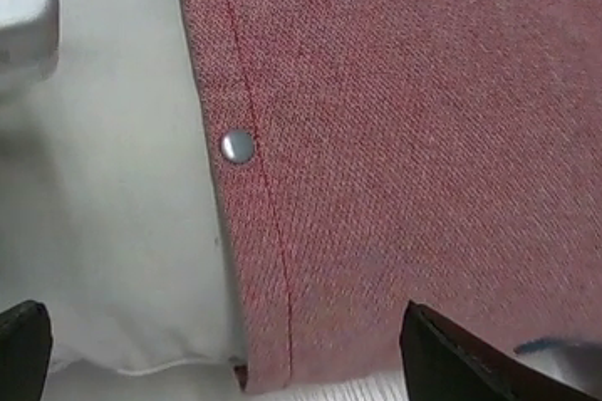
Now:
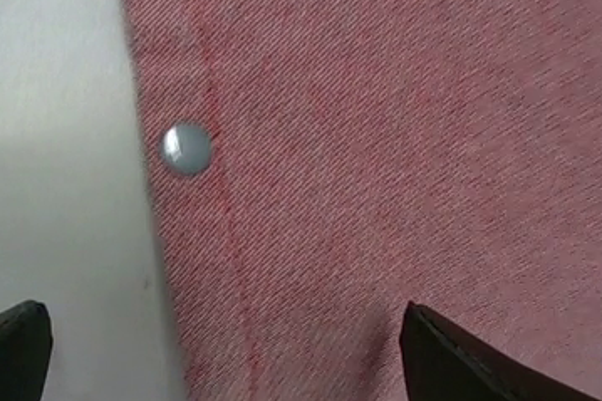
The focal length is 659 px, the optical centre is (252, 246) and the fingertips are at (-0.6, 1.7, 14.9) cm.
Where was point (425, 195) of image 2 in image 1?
[402, 170]
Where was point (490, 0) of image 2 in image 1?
[435, 40]
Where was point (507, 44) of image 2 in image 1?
[449, 68]
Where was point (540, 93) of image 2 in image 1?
[476, 100]
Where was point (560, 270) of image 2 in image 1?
[505, 223]
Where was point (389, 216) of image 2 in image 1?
[377, 185]
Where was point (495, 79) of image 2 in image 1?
[443, 91]
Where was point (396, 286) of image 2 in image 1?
[383, 230]
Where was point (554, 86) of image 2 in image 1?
[485, 95]
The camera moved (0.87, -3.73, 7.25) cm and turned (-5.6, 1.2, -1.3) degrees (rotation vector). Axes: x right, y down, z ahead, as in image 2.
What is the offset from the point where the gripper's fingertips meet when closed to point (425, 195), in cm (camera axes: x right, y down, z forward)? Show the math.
In image 1: (402, 170)
Lens distortion: small
With the camera's turn undone = (402, 170) rotated by (5.6, -1.2, 1.3) degrees = (392, 108)
Disparity in y = 108 - 195 = -87 px
Pixels from centre = 108 - 246 = -138 px
Depth = (focal length * move down - pixels from centre * move ahead) / disparity = (659 * (-3.73) - (-138) * 7.25) / (-87) = (-2458.07 - (-1000.5)) / (-87) = -1457.57 / (-87) = 16.8 cm
Right of the camera = (x - centre x) * depth / focal length = (425 - 252) * 16.8 / 659 = 4.4 cm
Down from the camera = (y - centre y) * depth / focal length = (195 - 246) * 16.8 / 659 = -1.3 cm
From the fingertips = (right, down, depth) - fingertips = (4.4, -1.3, 16.8) - (-0.6, 1.7, 14.9) = (5.0, -3.0, 1.9) cm
Would closing now pinch that exact spot? no
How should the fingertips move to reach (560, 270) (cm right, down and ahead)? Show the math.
In image 1: (505, 223)
Lens distortion: small
With the camera's turn undone = (505, 223) rotated by (5.6, -1.2, 1.3) degrees = (492, 164)
Disparity in y = 164 - 270 = -106 px
Pixels from centre = 164 - 246 = -82 px
Depth = (focal length * move down - pixels from centre * move ahead) / disparity = (659 * (-3.73) - (-82) * 7.25) / (-106) = (-2458.07 - (-594.5)) / (-106) = -1863.57 / (-106) = 17.6 cm
Right of the camera = (x - centre x) * depth / focal length = (560 - 252) * 17.6 / 659 = 8.2 cm
Down from the camera = (y - centre y) * depth / focal length = (270 - 246) * 17.6 / 659 = 0.6 cm
From the fingertips = (right, down, depth) - fingertips = (8.2, 0.6, 17.6) - (-0.6, 1.7, 14.9) = (8.8, -1.1, 2.7) cm
Would closing now pinch that exact spot? no
